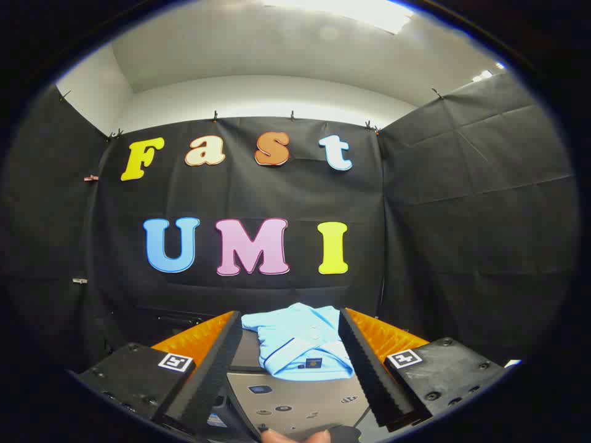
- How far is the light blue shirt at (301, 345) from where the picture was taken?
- 34 centimeters
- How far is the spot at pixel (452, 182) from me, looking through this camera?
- 68 centimeters
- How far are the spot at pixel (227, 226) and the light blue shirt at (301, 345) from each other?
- 77 centimeters
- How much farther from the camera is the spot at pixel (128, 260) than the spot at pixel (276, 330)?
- 39 centimeters
